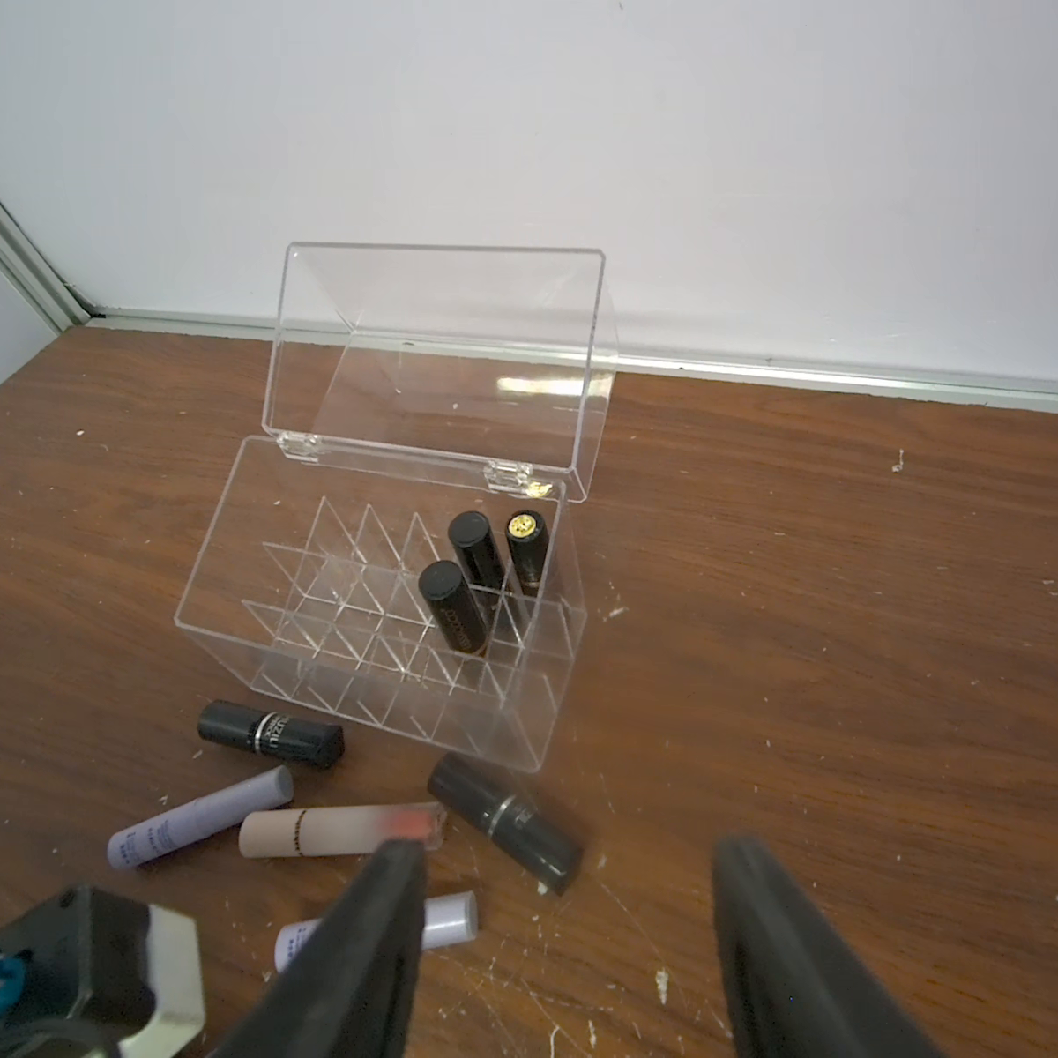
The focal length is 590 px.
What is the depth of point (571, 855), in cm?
25.9
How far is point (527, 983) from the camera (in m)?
0.24
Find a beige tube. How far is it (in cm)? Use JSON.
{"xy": [299, 831], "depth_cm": 27.8}
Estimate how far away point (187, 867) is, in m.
0.29
